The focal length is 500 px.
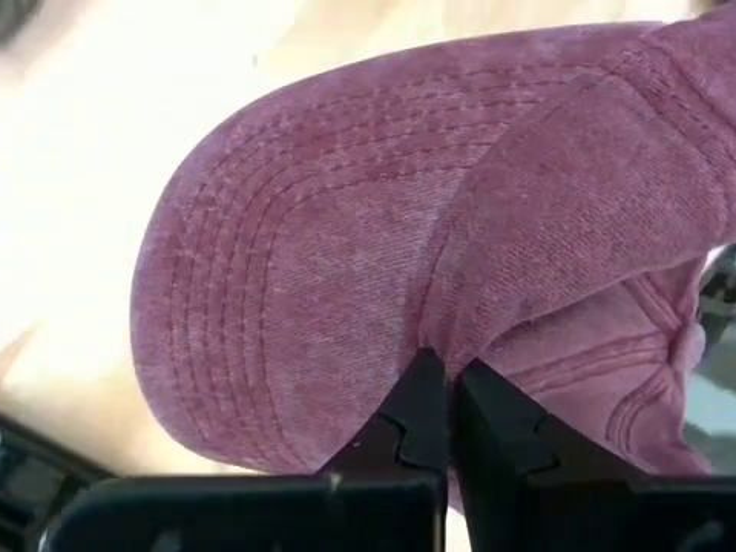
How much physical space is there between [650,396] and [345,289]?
0.10 metres

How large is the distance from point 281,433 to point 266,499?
96mm

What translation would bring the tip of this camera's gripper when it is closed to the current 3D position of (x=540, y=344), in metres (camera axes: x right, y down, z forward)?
(0.029, -0.002, 0.018)

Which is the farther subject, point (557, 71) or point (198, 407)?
point (198, 407)

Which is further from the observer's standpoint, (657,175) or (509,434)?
(657,175)

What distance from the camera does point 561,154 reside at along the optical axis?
0.10m

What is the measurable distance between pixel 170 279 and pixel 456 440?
0.08 metres

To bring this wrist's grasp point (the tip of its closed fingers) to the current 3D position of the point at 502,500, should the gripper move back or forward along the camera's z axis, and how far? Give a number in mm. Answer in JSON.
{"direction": "back", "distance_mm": 43}

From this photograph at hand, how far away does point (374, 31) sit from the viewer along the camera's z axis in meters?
0.37

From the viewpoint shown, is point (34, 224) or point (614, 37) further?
point (34, 224)

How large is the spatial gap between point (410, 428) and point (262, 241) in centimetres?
7.0

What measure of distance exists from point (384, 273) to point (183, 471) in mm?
353

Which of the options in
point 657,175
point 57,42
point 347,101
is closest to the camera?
point 657,175

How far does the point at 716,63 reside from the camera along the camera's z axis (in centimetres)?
10.0

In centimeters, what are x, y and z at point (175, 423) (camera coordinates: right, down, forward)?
(-5.1, 3.9, 13.4)

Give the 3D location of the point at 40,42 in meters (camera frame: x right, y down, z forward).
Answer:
(-0.209, -0.149, 0.328)

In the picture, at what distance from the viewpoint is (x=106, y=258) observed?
1.173 feet

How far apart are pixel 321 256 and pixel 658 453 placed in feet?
0.37

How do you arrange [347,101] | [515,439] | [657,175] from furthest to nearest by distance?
[347,101], [657,175], [515,439]

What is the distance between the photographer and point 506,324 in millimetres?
103

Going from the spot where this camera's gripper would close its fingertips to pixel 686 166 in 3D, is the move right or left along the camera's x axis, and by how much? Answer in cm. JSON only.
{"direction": "right", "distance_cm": 5.0}

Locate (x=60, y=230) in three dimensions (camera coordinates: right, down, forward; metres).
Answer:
(-0.209, -0.031, 0.349)

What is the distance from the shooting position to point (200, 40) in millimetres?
345

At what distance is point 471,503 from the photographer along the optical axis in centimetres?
8.2

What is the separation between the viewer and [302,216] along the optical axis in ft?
0.40

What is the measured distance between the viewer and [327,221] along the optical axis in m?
0.12

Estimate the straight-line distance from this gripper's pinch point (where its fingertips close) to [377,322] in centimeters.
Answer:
1.8
